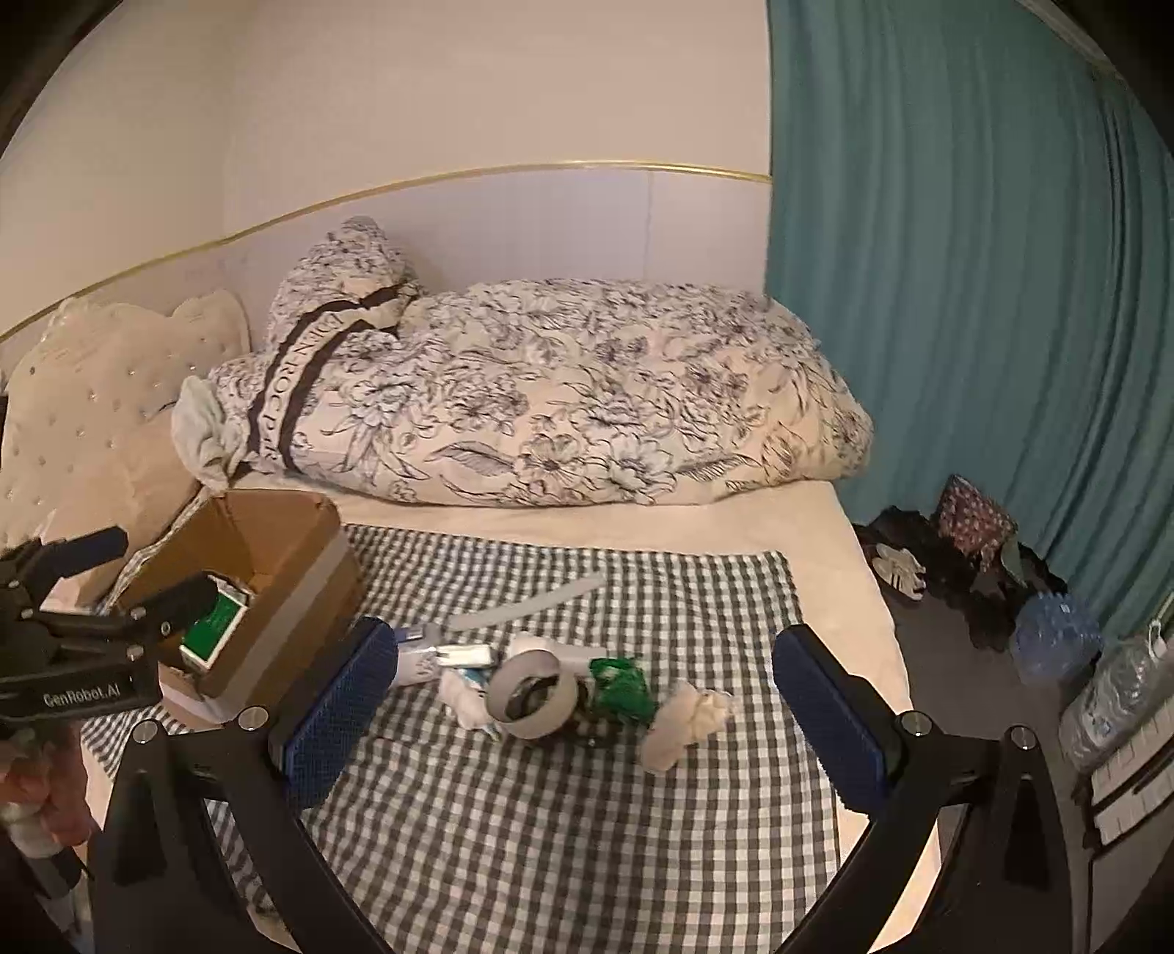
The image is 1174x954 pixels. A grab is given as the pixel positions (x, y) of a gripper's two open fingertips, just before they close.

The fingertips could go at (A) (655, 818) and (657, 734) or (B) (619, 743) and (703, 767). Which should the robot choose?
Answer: B

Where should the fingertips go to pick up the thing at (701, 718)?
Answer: [[654, 709], [727, 743]]

